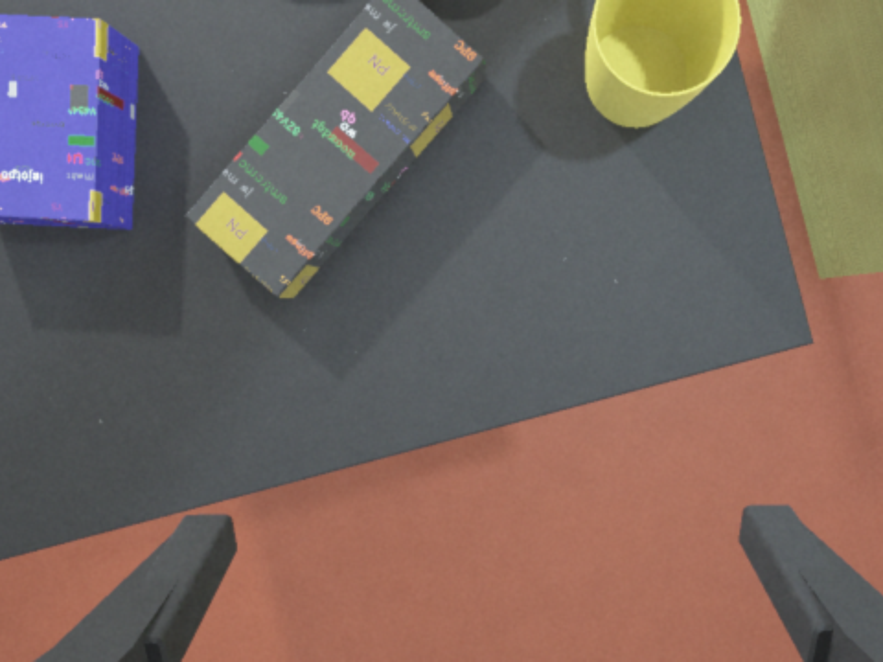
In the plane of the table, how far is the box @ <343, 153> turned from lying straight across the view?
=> about 48 deg
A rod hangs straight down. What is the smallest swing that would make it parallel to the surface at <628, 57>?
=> about 90 deg
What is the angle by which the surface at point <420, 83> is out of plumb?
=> about 90 deg
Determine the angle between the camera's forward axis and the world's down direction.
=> about 6 deg
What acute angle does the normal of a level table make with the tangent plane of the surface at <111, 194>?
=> about 0 deg
